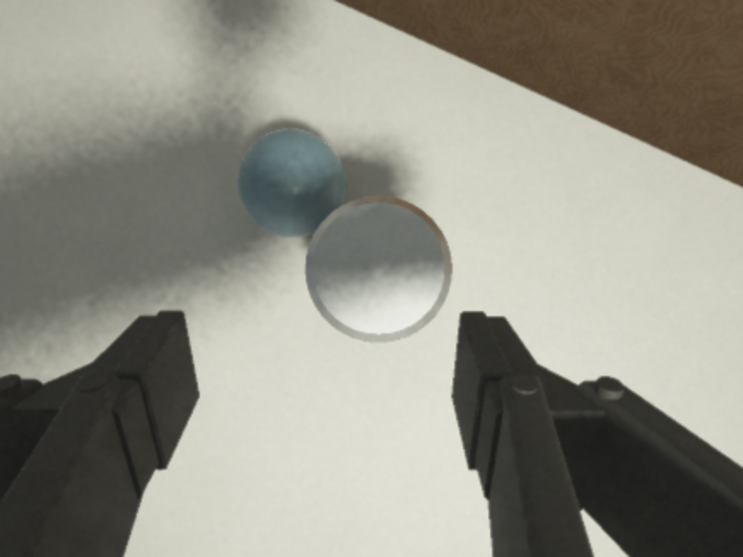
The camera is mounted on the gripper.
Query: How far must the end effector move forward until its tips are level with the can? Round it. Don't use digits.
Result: Four inches
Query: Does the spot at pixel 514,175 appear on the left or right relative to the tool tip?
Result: Right
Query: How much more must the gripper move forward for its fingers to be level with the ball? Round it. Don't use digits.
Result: Seven inches
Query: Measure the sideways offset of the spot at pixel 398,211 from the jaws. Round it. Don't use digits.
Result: Right one inch
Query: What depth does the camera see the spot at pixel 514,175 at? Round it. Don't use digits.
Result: Thirteen inches
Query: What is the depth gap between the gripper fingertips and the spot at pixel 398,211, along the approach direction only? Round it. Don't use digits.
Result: Four inches
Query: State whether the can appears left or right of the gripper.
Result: Right
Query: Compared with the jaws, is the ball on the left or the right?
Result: Left
